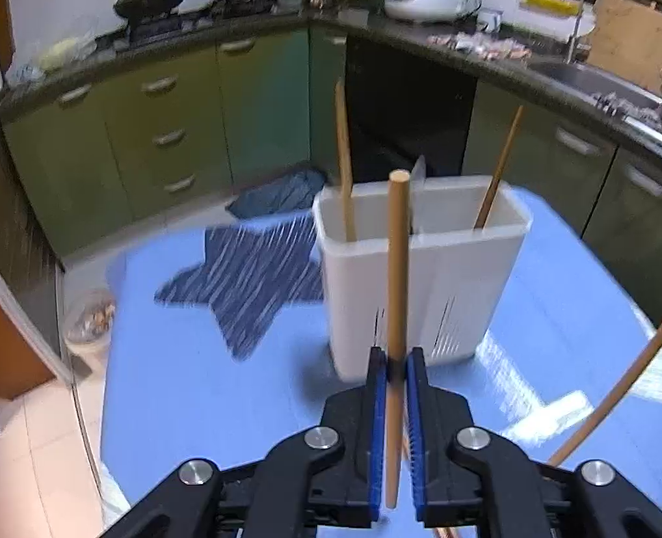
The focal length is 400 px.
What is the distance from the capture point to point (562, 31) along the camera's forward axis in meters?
1.07

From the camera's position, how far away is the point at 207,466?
72 mm

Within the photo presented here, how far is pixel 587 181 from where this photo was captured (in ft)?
2.42

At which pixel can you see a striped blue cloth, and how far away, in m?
(249, 279), 0.449 m

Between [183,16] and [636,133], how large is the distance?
5.841ft

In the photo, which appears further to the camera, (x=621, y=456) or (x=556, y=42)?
(x=556, y=42)

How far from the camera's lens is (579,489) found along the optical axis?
0.06m

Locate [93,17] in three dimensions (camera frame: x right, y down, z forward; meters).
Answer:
(-1.081, -1.050, 1.251)

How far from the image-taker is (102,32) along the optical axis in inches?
55.41

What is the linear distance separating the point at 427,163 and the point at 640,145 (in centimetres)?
69.6

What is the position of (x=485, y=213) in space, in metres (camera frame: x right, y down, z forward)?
(0.121, -0.044, 0.296)

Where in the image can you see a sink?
(659, 97)

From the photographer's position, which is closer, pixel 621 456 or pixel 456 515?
pixel 456 515

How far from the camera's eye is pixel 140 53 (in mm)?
1181

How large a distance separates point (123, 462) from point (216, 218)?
154.5 cm

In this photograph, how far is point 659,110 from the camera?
0.74m

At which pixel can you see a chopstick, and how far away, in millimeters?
(397, 292), 113 millimeters

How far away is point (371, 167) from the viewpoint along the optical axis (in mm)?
1507

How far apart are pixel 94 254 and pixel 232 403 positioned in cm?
159.4

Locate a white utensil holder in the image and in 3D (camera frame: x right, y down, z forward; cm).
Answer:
(424, 266), at (6.1, -0.2, 25.6)

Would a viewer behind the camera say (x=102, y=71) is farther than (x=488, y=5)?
No
